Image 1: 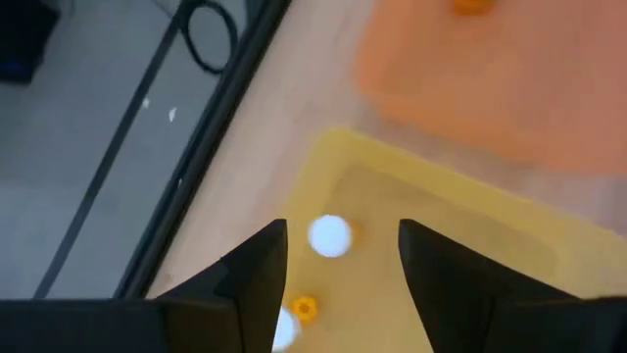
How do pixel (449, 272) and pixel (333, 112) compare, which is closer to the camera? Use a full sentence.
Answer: Between pixel (333, 112) and pixel (449, 272), the nearer to the camera turns out to be pixel (449, 272).
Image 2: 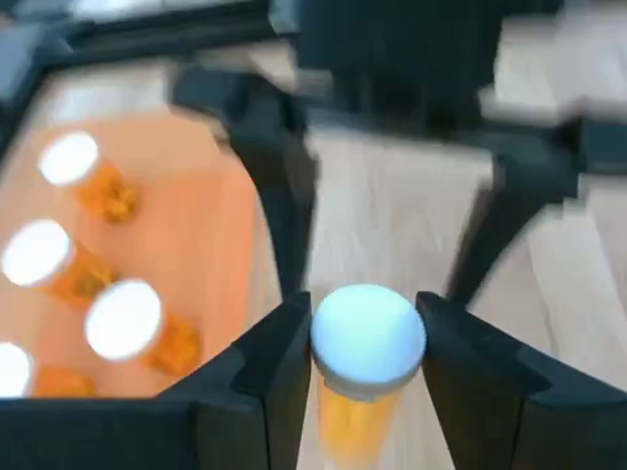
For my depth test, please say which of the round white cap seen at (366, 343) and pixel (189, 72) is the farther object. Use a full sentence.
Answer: In terms of distance to the camera, between the round white cap seen at (366, 343) and pixel (189, 72) the larger belongs to pixel (189, 72).
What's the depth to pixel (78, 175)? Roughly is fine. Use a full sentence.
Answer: In this image, the depth of pixel (78, 175) is roughly 31 cm.
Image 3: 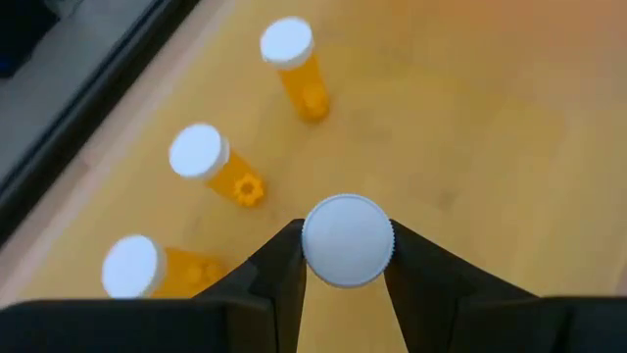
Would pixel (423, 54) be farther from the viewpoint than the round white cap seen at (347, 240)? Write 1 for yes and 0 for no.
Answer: 1
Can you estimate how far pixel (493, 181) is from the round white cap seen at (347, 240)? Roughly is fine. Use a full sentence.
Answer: The straight-line distance between the round white cap seen at (347, 240) and pixel (493, 181) is 12 cm.
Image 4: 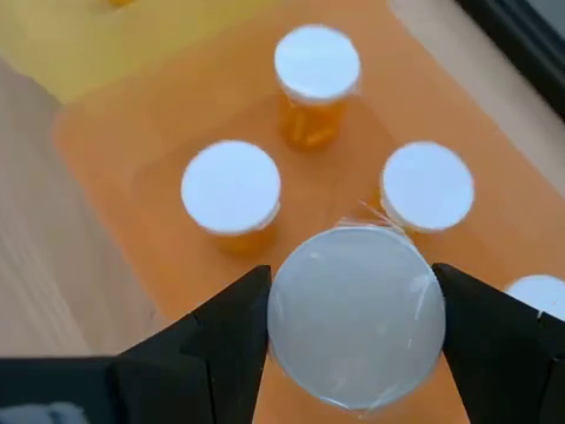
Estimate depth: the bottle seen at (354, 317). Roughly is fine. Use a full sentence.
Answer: The depth of the bottle seen at (354, 317) is 9 cm.
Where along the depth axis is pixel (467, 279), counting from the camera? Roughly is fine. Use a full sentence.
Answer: The range from the camera to pixel (467, 279) is 9 cm.
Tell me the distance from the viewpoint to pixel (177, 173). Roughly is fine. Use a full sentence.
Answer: Looking through the camera, pixel (177, 173) is about 25 cm away.
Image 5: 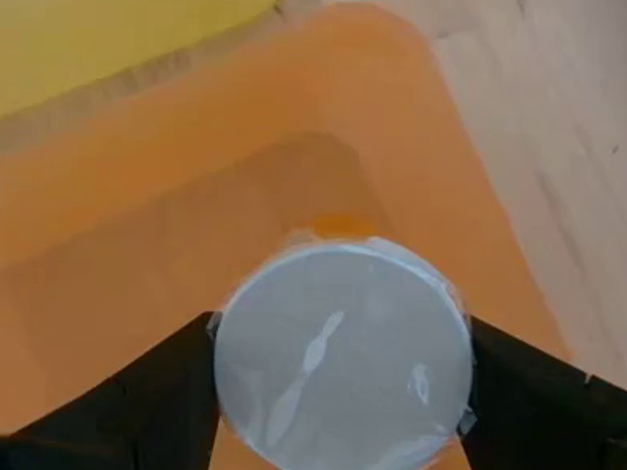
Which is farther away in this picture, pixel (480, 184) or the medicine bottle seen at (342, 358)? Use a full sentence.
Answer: Between pixel (480, 184) and the medicine bottle seen at (342, 358), the greater distance from the camera belongs to pixel (480, 184).
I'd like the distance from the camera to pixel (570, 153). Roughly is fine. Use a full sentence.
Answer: In camera coordinates, pixel (570, 153) has a depth of 19 cm.
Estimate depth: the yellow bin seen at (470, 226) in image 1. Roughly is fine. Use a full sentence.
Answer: The yellow bin seen at (470, 226) in image 1 appears at a camera distance of 23 cm.
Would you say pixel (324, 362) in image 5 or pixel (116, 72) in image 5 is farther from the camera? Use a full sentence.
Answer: Given pixel (324, 362) in image 5 and pixel (116, 72) in image 5, the farther one from the lens is pixel (116, 72) in image 5.
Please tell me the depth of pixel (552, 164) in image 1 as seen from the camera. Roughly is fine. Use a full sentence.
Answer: Looking through the camera, pixel (552, 164) in image 1 is about 22 cm away.
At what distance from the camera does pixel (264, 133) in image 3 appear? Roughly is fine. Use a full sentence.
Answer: Seen from the camera, pixel (264, 133) in image 3 lies at a depth of 21 cm.
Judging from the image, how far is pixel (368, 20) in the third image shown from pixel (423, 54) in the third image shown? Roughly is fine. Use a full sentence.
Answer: Going straight from pixel (368, 20) in the third image shown to pixel (423, 54) in the third image shown covers 5 cm.
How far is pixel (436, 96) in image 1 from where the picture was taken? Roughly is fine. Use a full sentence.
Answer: Pixel (436, 96) in image 1 lies at roughly 26 cm from the camera.
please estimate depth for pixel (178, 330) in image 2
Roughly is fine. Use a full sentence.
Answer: Pixel (178, 330) in image 2 lies at roughly 27 cm from the camera.
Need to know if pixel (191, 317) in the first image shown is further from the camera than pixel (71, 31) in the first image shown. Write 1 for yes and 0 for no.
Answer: 0
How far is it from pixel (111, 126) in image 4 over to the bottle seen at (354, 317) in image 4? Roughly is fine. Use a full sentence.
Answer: As the crow flies, pixel (111, 126) in image 4 to the bottle seen at (354, 317) in image 4 is 23 cm.
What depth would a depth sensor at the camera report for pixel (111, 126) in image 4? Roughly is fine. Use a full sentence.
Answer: Pixel (111, 126) in image 4 lies at roughly 26 cm from the camera.
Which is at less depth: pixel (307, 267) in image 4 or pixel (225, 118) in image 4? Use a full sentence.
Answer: Of pixel (307, 267) in image 4 and pixel (225, 118) in image 4, the one in front from the camera's view is pixel (307, 267) in image 4.
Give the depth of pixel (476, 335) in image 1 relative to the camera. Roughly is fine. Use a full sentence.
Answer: The distance between the lens and pixel (476, 335) in image 1 is 6 cm.
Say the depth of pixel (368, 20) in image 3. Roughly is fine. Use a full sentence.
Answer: The z-distance from the camera to pixel (368, 20) in image 3 is 23 cm.
